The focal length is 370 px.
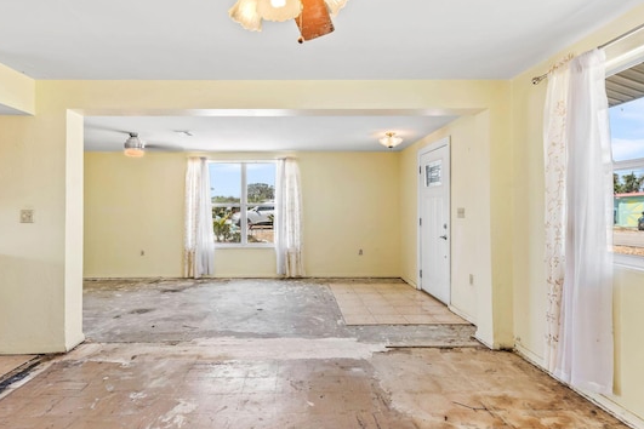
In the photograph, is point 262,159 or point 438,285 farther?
point 262,159

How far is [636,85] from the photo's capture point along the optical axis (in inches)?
91.5

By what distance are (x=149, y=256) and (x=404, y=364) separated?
16.5 feet

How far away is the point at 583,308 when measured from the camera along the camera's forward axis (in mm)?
2289

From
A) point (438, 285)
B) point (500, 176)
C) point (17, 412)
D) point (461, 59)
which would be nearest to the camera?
point (17, 412)

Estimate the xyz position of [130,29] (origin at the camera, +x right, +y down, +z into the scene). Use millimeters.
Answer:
(-1185, -1142, 2173)

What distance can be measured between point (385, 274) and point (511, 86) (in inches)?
161

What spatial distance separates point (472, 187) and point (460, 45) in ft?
5.88

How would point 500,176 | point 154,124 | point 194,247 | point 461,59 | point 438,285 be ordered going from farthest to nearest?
1. point 194,247
2. point 438,285
3. point 154,124
4. point 500,176
5. point 461,59

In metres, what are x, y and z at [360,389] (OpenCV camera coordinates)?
(0.25, 1.19, 2.58)

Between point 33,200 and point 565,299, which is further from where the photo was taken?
point 33,200

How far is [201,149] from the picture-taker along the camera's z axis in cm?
614

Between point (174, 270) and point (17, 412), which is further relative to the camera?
point (174, 270)

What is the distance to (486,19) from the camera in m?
2.22

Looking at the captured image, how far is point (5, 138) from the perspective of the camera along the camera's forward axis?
9.69 feet

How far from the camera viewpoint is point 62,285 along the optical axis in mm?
3020

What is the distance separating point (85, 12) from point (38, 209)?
185 cm

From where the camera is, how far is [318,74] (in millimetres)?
3005

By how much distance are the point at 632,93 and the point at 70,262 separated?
429 cm

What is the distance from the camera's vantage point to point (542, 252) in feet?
9.71

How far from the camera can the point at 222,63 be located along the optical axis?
273 centimetres

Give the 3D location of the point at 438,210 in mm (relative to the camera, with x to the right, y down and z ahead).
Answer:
(1546, -63, 5103)

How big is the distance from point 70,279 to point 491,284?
366 centimetres
